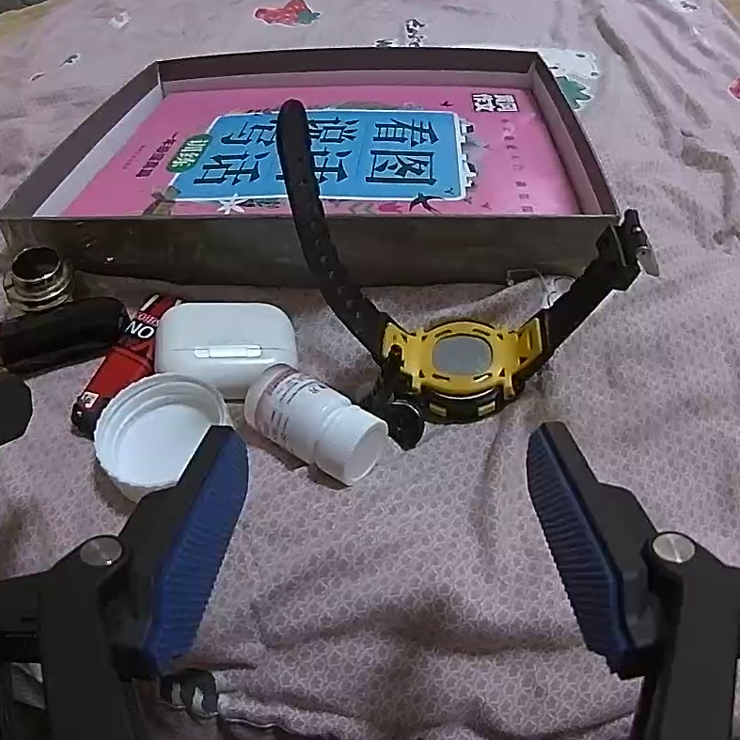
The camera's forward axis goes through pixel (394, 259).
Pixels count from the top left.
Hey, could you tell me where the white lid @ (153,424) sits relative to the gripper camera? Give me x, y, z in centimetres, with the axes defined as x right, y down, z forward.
(-8.9, 5.2, 20.0)

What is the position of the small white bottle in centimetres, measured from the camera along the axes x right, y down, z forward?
(-2.9, 4.3, 18.9)

